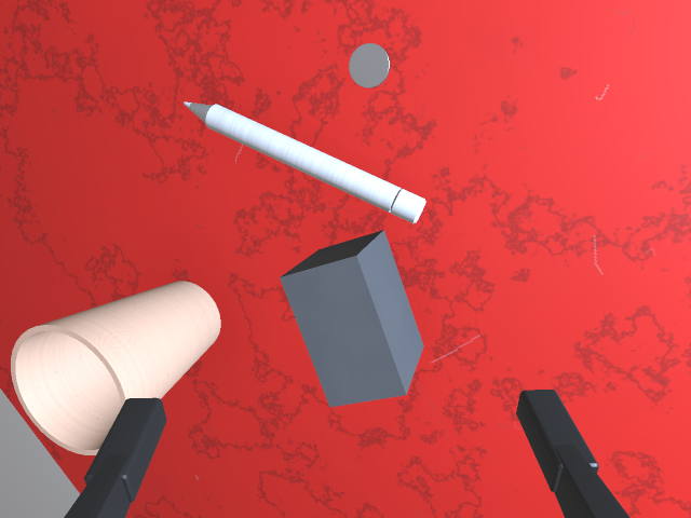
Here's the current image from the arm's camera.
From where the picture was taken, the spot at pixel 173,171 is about 29 cm away.
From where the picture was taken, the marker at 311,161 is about 24 cm away.
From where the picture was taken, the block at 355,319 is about 22 cm away.
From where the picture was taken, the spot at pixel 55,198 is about 32 cm away.
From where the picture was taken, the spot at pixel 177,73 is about 27 cm away.
